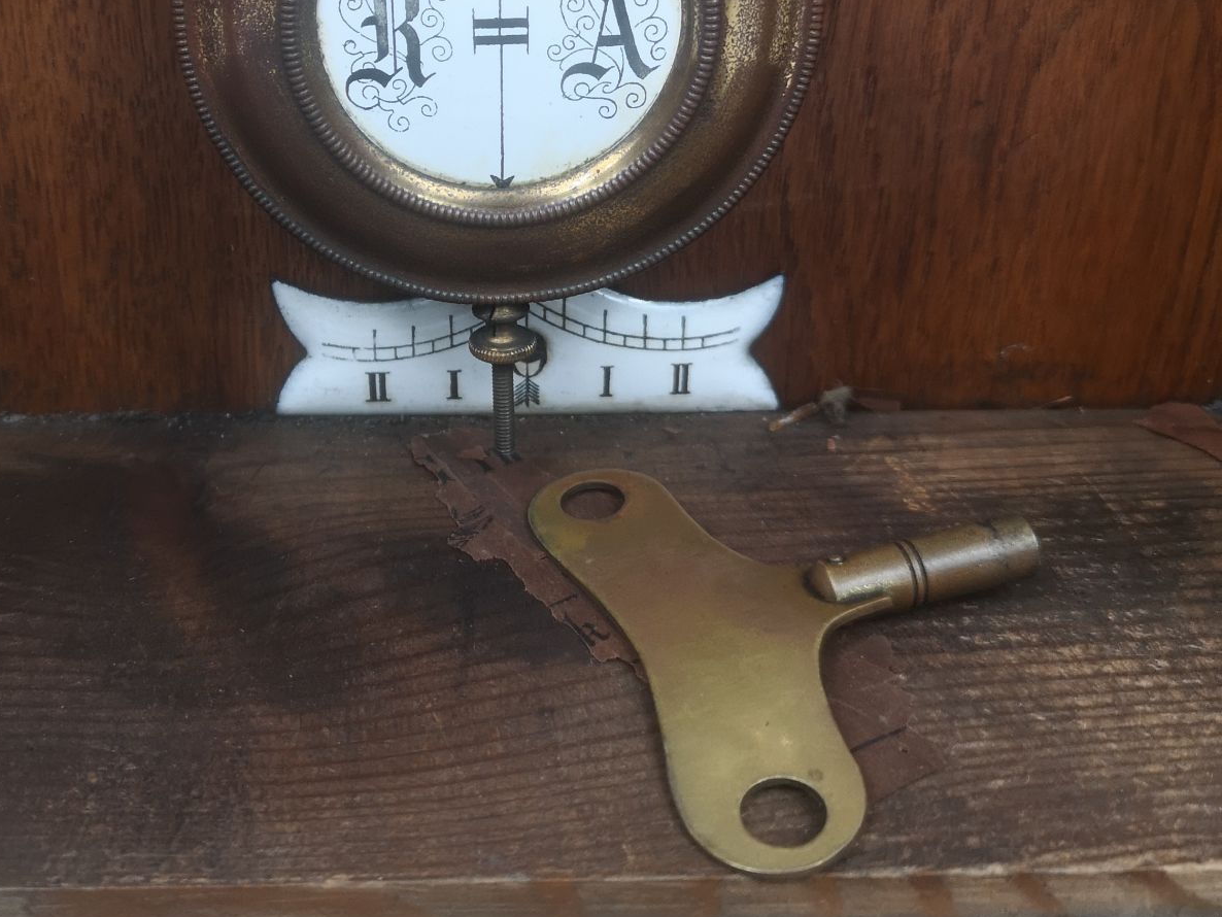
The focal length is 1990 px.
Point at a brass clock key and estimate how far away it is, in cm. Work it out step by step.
Pixel: (752, 649)
Opposite edges: (530, 518), (862, 783)
Size in pixels = √((862 - 530)² + (783 - 518)²) = 425 px
True size ≈ 6.0 cm
Distance from the camera = focal length × true size / size in pixels = 1990 × 6.0 / 425 = 28.1 cm
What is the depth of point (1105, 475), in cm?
32.1
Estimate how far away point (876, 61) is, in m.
0.319
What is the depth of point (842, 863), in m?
0.250
